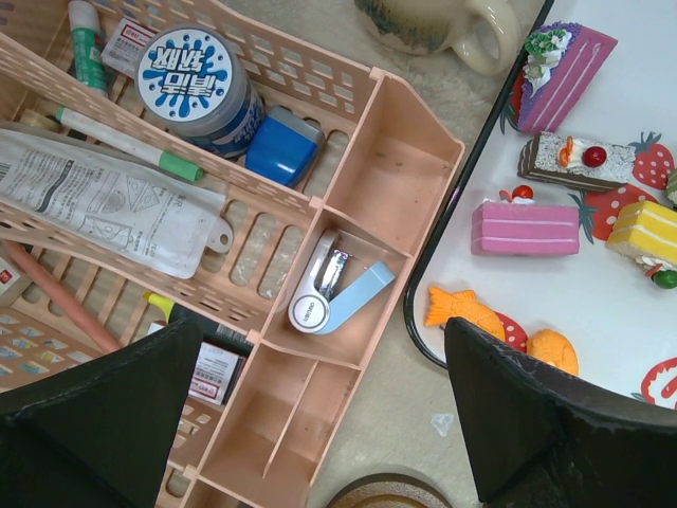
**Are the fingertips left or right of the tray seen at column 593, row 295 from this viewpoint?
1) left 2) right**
1

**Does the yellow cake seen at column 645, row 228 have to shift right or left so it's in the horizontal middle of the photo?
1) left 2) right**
1

